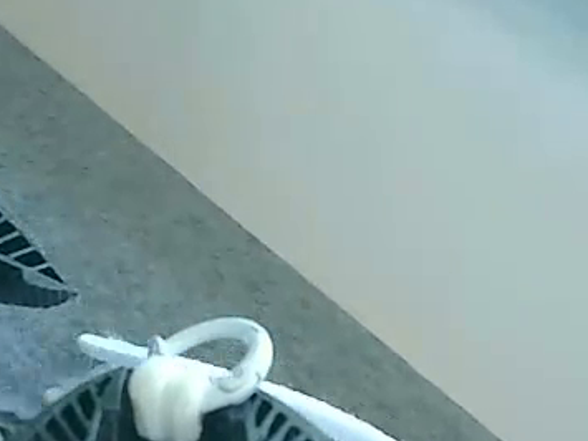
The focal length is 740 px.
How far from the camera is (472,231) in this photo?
47.6cm

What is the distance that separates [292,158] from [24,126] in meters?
0.18

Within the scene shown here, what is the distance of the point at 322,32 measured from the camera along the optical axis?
50.0cm

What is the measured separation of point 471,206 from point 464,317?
7.1 centimetres

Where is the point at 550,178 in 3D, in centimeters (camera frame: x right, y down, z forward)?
(14.8, -2.4, 45.3)

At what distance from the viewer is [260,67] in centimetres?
52.3

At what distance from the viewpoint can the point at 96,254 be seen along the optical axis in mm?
406

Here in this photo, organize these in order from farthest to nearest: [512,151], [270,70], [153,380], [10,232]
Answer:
[270,70] → [512,151] → [10,232] → [153,380]

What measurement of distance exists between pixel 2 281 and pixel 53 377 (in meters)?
0.16

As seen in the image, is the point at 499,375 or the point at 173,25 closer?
the point at 499,375

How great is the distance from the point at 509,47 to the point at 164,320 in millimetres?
253

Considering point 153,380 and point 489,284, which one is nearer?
point 153,380

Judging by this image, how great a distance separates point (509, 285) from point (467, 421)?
9.0 cm

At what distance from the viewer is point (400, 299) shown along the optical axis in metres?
0.50

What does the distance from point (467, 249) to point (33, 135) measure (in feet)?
0.95

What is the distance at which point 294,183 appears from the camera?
1.713ft

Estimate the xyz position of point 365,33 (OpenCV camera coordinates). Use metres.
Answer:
(0.045, -0.118, 0.488)

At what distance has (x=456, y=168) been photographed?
0.47 metres

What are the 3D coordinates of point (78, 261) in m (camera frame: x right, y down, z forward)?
(-0.115, 0.022, 0.392)

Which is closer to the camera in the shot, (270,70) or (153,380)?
(153,380)

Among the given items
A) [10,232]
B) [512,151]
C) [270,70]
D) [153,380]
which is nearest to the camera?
[153,380]

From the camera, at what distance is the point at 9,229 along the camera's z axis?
0.543 ft

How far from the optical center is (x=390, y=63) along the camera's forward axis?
48.3 centimetres
